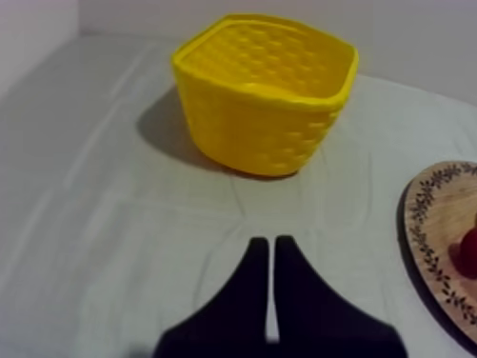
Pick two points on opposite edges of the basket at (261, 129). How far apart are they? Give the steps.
Actual span ≈ 17.9 cm
Opposite edges: (172, 64), (336, 119)
Span in pixels = √((336 − 172)² + (119 − 64)²) = 173 px
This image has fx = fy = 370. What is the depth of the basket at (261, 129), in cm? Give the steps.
Distance from the camera = focal length × actual span / span in pixels = 370 × 17.9 / 173 = 38.3 cm
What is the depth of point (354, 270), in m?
0.346
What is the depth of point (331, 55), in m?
0.494
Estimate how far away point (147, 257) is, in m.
0.321
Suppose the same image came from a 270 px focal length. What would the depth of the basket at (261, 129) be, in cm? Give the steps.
Distance from the camera = focal length × actual span / span in pixels = 270 × 17.9 / 173 = 27.9 cm
